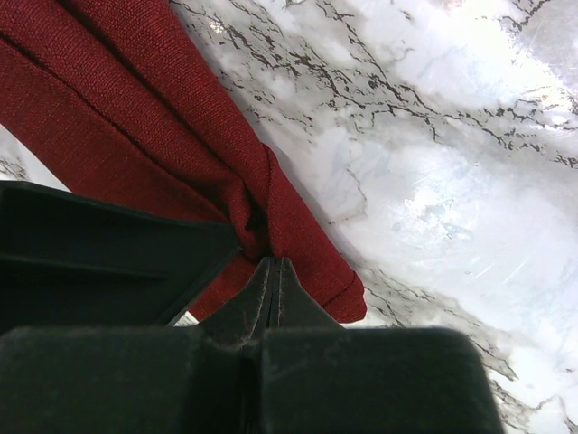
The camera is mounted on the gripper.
Please say distance from gripper finger tip until the cloth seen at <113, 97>.

about 94 millimeters

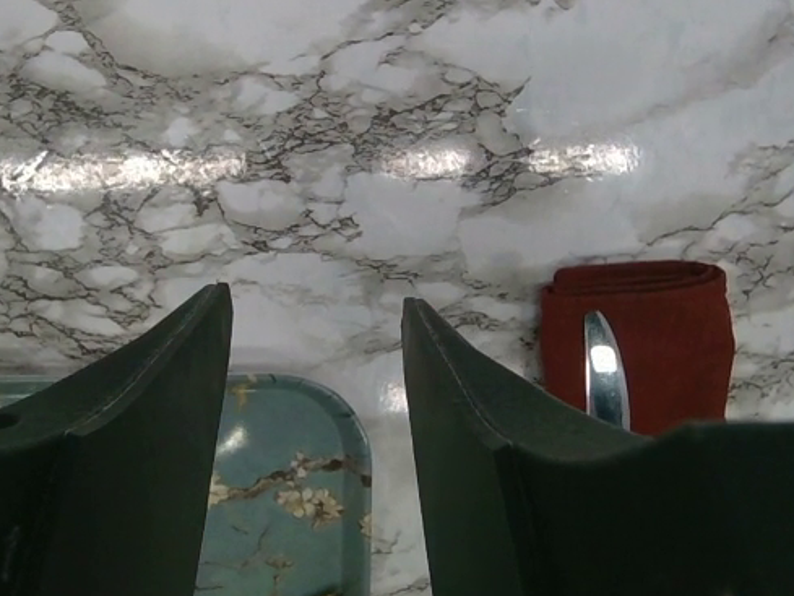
Please say distance from gripper finger tip until the slim silvery metal utensil seen at <603, 366>.

about 203 millimeters

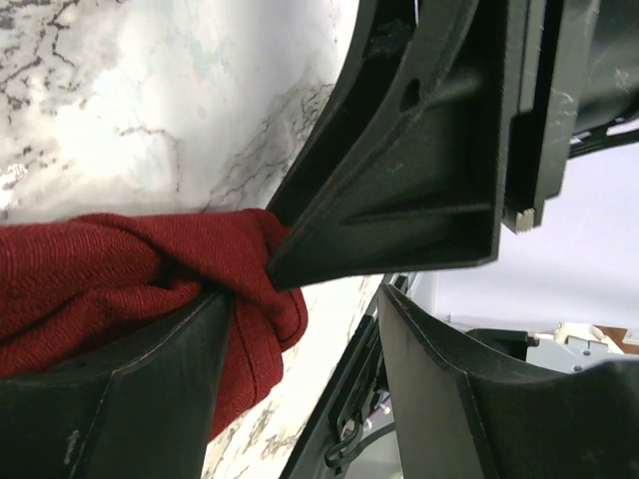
Please say distance from gripper finger tip until the cloth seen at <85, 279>.

about 75 millimeters

